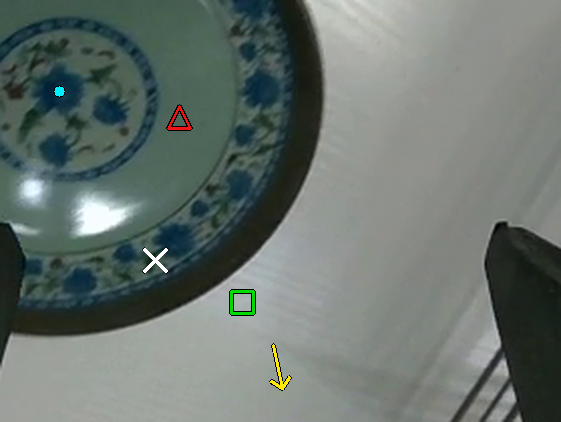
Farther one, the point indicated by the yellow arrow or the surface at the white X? The point indicated by the yellow arrow.
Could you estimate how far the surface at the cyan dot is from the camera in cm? 23.6 cm.
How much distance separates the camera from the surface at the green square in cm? 29.9 cm.
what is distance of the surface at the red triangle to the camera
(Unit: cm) 25.2 cm.
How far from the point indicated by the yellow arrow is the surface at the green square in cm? 5.0 cm.
